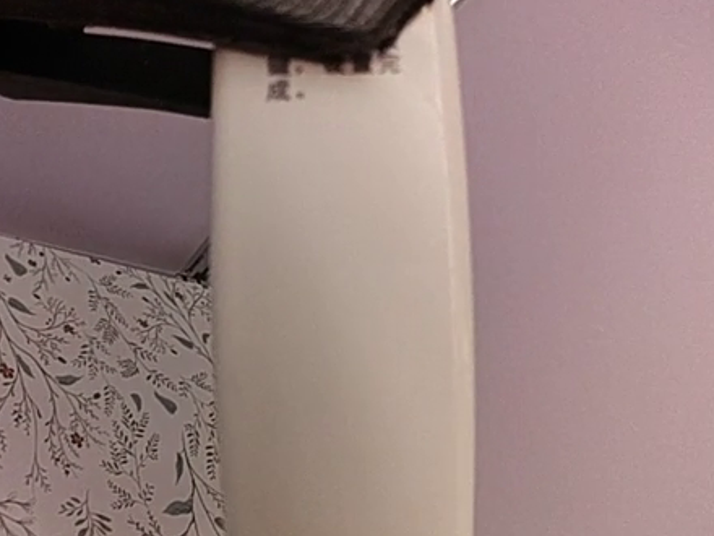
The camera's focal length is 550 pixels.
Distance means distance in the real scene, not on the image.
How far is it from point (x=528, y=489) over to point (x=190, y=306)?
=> About 49.3cm
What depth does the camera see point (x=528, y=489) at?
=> About 55.1cm
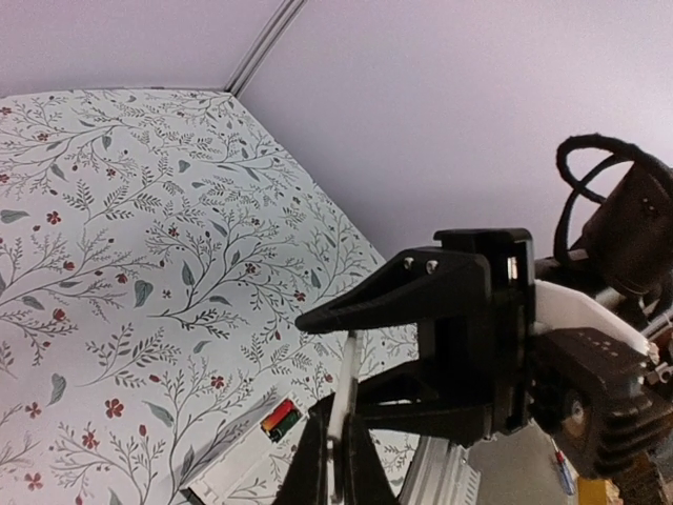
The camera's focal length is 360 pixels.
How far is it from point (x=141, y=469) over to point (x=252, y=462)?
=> About 9.3cm
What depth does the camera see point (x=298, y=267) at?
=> About 50.3cm
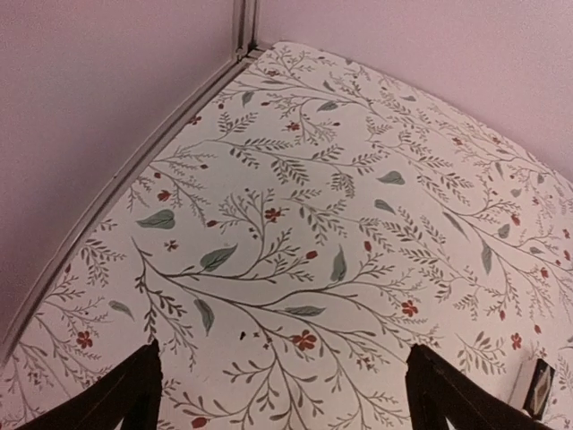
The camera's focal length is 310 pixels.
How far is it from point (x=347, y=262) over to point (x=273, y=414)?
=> About 13.1cm
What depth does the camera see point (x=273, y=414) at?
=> About 17.3cm
